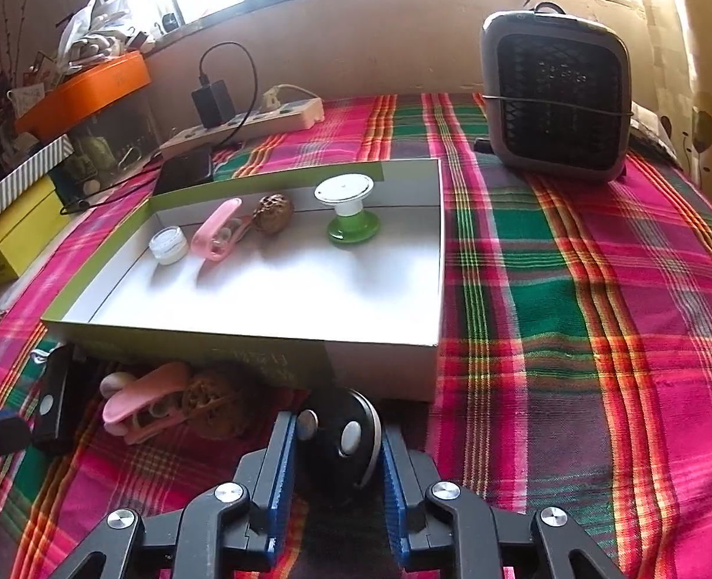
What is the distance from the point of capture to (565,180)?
244 mm

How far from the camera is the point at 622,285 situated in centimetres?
15.9

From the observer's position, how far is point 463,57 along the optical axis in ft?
1.509

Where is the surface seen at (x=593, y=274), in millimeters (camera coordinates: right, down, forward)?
(130, -12, 168)

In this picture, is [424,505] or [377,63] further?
[377,63]

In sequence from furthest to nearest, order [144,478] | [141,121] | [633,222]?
[141,121] > [633,222] > [144,478]

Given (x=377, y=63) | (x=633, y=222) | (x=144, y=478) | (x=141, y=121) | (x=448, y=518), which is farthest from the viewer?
(x=141, y=121)

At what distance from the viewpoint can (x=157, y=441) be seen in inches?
5.41

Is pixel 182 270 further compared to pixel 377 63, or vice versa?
pixel 377 63

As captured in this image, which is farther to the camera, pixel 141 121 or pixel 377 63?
pixel 141 121

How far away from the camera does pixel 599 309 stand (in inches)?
5.95

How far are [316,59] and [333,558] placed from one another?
0.623 m

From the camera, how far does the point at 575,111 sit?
201 mm

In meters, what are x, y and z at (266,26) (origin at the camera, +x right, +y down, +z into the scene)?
(-0.136, -0.445, 0.471)

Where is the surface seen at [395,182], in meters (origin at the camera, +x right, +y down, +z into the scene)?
(0.026, -0.069, 0.226)

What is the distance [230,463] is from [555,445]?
128 mm

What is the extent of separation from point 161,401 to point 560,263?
0.214 meters

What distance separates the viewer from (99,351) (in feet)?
0.558

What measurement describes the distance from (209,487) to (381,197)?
19.6 centimetres

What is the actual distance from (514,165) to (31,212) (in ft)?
1.979

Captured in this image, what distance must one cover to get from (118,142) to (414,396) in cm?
66.2

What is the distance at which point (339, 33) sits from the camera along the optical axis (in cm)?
47.0

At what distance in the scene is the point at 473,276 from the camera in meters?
0.182
